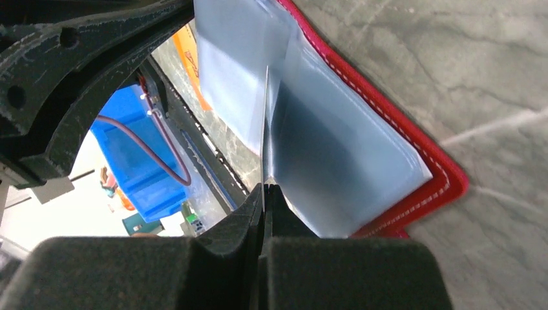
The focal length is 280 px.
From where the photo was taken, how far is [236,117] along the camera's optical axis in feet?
0.56

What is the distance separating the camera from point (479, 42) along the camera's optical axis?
0.06 metres

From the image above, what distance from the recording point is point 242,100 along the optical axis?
0.509 feet

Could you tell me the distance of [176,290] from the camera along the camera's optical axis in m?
0.03

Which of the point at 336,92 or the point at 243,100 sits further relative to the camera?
the point at 243,100

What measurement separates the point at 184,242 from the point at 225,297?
1.01 inches

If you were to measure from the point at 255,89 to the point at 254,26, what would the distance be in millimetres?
31

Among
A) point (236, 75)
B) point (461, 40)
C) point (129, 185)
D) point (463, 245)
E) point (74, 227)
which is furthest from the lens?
point (74, 227)

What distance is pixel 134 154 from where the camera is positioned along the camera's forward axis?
21.91 inches

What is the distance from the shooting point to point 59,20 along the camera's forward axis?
0.13 meters

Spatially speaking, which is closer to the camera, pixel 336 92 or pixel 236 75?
pixel 336 92

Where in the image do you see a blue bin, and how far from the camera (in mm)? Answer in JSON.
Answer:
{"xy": [132, 161], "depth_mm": 549}

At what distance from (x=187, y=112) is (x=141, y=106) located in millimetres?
324

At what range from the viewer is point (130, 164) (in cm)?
54.7

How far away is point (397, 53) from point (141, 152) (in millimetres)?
572

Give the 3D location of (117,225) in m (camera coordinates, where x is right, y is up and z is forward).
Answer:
(-1.623, -0.719, 2.803)

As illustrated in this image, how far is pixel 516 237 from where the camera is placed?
0.242 ft

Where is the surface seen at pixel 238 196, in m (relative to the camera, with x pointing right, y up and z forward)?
(-0.043, -0.045, 0.295)
